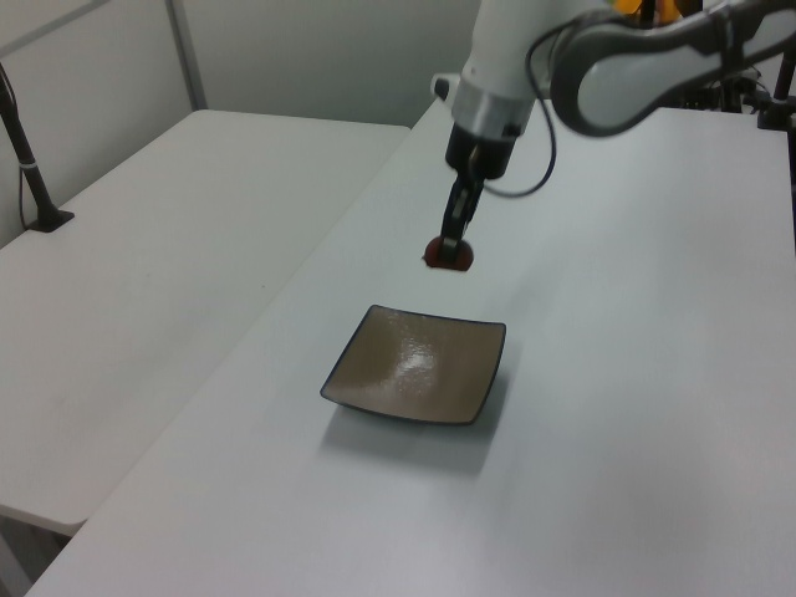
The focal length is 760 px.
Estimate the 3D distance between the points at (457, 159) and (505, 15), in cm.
17.0
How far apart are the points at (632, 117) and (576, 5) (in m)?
0.140
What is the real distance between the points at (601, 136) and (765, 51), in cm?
16.4
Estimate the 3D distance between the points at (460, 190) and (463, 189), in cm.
0.3
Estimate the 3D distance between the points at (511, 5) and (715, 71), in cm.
20.7
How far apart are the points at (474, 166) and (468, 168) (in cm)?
0.8
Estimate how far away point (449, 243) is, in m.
0.949
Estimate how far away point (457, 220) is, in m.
0.884
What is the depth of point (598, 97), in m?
0.714
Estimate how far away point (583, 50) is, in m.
0.714
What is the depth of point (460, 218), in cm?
87.6
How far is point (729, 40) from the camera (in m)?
0.700
